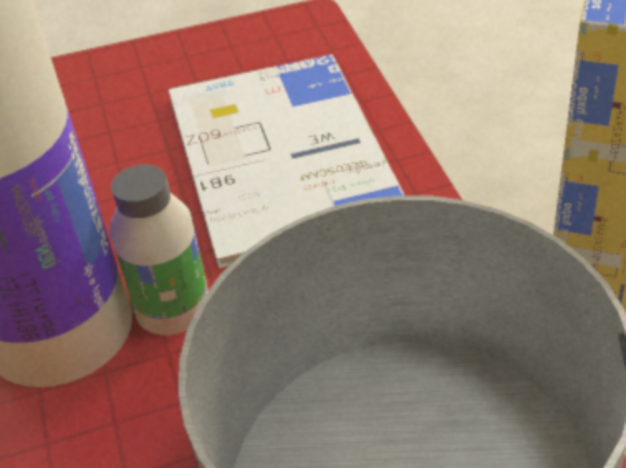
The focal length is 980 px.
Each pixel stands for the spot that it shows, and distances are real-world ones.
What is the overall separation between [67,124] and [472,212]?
20.8 cm

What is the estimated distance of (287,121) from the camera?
2.367 ft

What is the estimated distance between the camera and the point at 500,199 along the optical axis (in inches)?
25.92

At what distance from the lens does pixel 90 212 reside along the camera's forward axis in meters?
0.534

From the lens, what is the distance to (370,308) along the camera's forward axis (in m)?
0.551

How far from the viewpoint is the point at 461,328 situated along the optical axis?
555 millimetres

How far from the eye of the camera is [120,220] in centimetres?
54.9

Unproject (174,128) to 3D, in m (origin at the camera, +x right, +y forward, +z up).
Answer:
(-0.103, 0.741, 0.079)

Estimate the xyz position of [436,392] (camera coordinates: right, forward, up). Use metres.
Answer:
(0.069, 0.545, -0.089)

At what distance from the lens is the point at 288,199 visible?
0.661 m

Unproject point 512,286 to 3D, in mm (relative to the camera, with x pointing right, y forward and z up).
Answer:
(105, 511, -28)

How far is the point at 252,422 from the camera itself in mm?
540

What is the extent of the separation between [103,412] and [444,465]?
19.4 centimetres

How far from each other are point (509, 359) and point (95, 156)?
34.5 centimetres

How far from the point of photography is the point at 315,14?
83.9 cm
